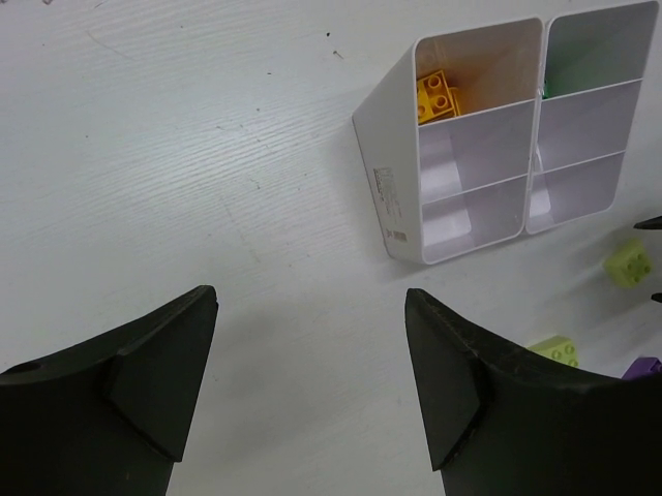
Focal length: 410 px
**Question:** Which direction, right or left, do you sweep the yellow lego near x=557, y=348 to get it closer to the gripper, as the camera sees it?
**Answer:** left

**Question:** Gust hitting the yellow lego near x=557, y=348 on its outward-facing side: would it move right or left in the photo?
**Answer:** left

**Question:** Which of the yellow lego near x=557, y=348 or the green lego near x=628, y=266 has the larger y coordinate if y increases upward in the image?
**Answer:** the green lego

